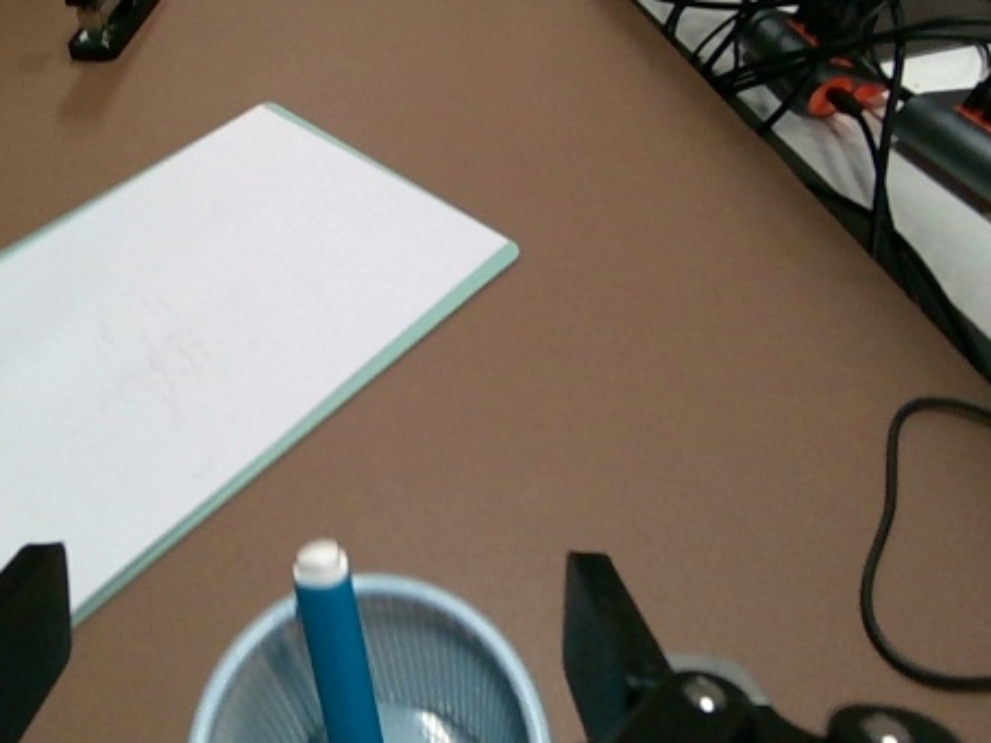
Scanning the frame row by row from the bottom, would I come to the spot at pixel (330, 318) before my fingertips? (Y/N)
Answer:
N
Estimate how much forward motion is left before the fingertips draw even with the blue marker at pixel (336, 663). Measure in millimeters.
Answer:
51 mm
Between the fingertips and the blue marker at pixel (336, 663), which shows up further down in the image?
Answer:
the blue marker at pixel (336, 663)
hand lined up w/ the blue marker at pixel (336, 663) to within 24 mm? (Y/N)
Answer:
N
